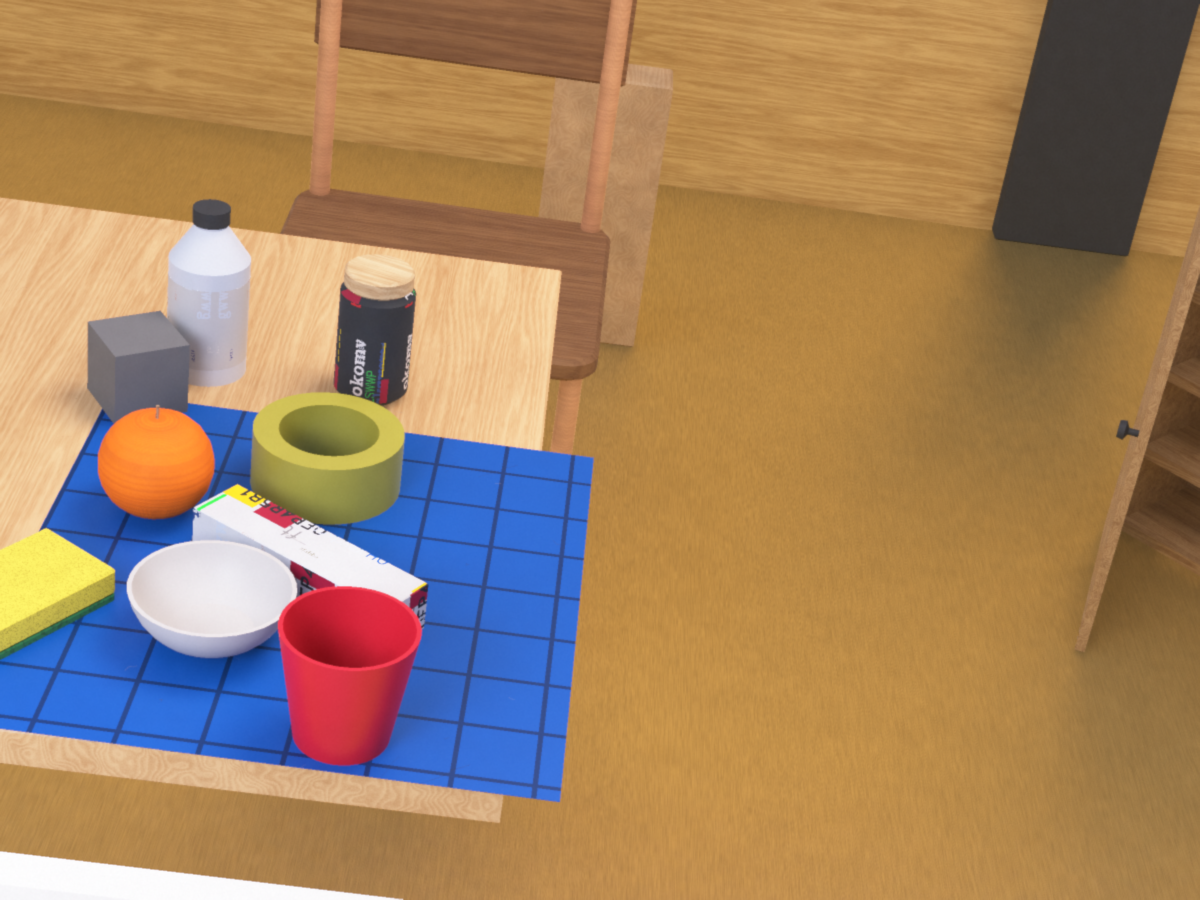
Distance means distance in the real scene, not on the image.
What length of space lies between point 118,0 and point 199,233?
2619 millimetres

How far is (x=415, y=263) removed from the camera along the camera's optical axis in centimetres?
195.5

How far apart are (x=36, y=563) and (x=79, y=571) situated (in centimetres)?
3.0

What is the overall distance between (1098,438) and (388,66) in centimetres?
158.3

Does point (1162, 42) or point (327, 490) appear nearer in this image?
point (327, 490)

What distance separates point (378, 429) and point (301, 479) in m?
0.083

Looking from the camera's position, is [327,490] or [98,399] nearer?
[327,490]

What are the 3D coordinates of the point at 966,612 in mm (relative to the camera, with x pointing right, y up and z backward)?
(533, -236, -3043)

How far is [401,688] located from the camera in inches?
51.64

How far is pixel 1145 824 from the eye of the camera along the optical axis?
8.776 ft

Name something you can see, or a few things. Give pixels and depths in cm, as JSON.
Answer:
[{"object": "bottle", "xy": [211, 295], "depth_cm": 166.9}]

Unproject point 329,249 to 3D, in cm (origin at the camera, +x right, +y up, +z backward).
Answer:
(-25.3, 18.8, -195.7)

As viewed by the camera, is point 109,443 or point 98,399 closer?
point 109,443

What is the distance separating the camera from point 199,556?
1450 mm

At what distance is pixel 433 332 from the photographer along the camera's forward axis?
6.044 feet

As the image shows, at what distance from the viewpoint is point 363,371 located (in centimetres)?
169.5

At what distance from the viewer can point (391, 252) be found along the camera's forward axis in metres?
1.969

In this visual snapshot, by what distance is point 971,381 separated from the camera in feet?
12.053
